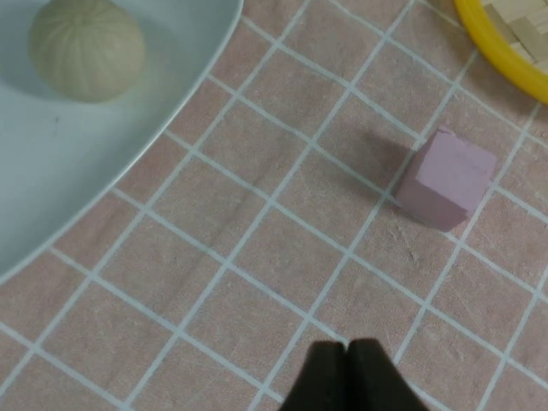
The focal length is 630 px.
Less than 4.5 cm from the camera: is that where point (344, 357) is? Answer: No.
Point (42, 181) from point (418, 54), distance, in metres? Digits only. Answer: 0.214
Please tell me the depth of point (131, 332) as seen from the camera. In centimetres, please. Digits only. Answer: 29.4
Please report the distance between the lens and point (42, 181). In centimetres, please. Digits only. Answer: 30.8
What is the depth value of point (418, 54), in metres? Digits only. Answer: 0.362
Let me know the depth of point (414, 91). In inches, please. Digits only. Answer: 13.9
